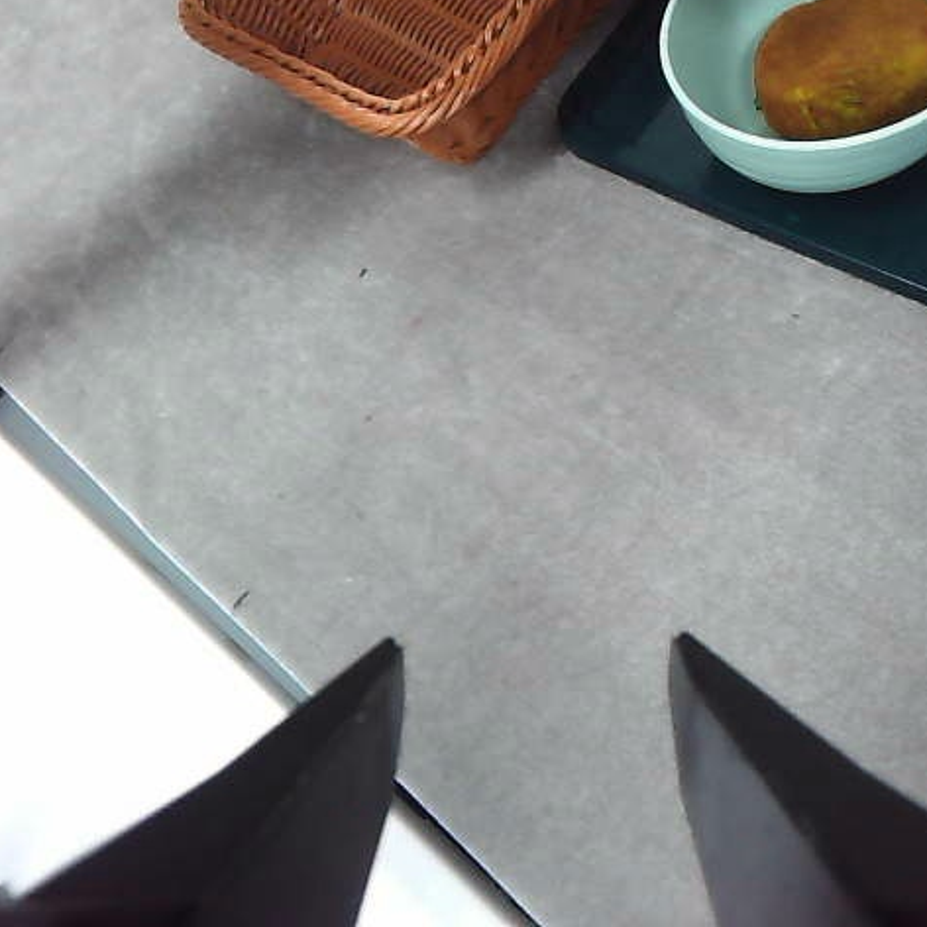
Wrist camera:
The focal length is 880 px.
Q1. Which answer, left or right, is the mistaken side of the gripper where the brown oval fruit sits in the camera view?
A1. left

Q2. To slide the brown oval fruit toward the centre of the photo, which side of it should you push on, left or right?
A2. right

